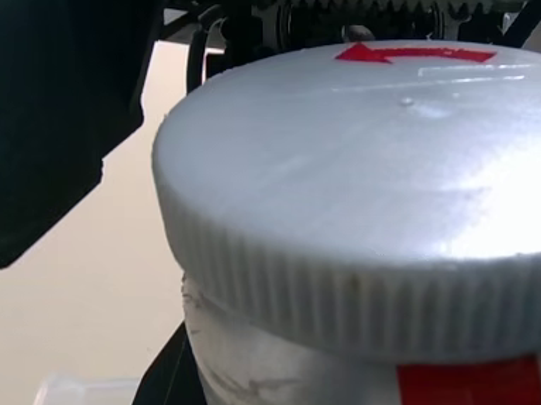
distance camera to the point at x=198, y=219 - 58 millimeters
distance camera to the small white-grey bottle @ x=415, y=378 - 53 millimeters
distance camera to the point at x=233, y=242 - 55 millimeters
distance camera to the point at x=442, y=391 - 53 millimeters
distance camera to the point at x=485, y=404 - 53 millimeters
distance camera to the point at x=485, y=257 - 46 millimeters
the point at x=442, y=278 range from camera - 47 millimeters
